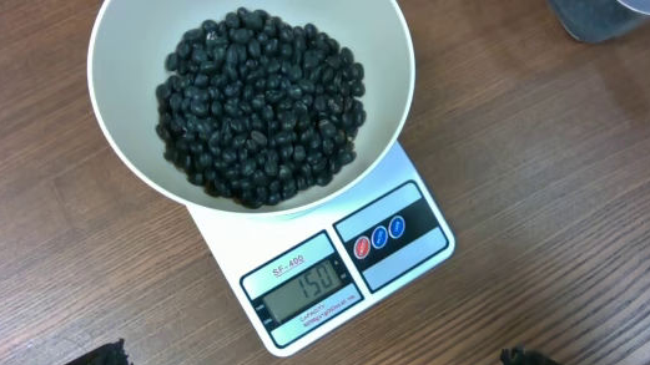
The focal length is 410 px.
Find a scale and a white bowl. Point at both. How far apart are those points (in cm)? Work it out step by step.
Scale: pixel (318, 263), depth ≈ 27.6 cm
White bowl: pixel (141, 26), depth ≈ 23.1 cm
Gap in the image plane ≈ 17.3 cm
Depth gap = 27.6 − 23.1 = 4.5 cm
Distance = √(gap in the image plane² + depth gap²) = √(17.3² + 4.5²) = 17.9 cm
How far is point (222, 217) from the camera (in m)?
0.273
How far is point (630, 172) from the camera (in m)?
0.328
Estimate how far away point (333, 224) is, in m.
0.279
